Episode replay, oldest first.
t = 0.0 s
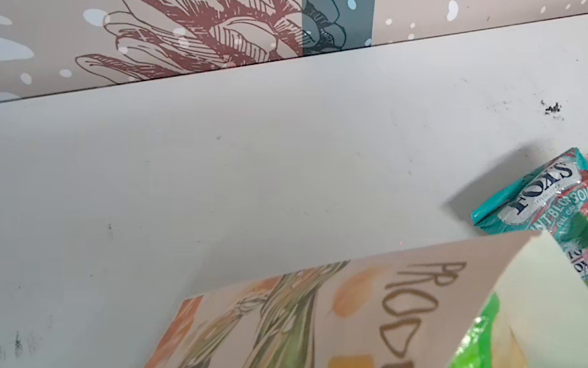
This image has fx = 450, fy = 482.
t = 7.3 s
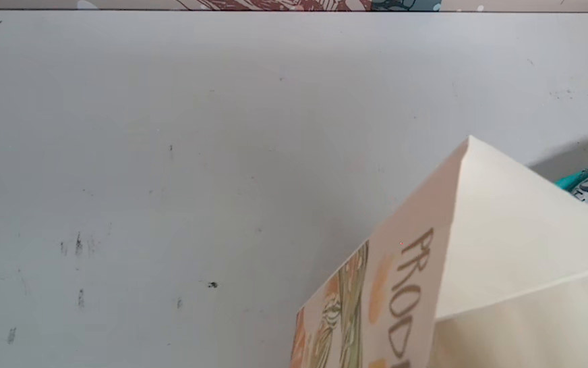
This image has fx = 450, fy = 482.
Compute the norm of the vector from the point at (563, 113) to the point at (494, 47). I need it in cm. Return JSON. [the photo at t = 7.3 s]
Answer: {"answer_cm": 10.5}
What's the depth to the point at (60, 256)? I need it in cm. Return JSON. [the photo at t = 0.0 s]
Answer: {"answer_cm": 41.7}
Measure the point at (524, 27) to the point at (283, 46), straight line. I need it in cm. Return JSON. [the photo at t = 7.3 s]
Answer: {"answer_cm": 29.3}
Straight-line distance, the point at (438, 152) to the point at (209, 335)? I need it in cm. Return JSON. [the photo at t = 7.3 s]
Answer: {"answer_cm": 24.3}
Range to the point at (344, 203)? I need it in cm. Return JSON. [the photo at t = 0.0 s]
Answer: {"answer_cm": 43.8}
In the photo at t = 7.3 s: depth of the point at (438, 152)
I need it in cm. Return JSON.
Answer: {"answer_cm": 42.5}
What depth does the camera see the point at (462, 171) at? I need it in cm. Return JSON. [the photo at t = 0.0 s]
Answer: {"answer_cm": 45.4}
